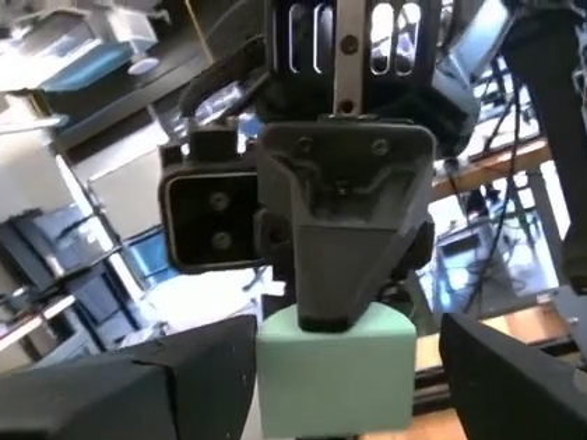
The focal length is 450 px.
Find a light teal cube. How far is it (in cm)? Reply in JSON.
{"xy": [334, 376], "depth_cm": 10.3}
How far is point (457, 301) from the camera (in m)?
2.362
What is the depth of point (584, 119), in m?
0.450
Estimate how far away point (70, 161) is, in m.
4.912
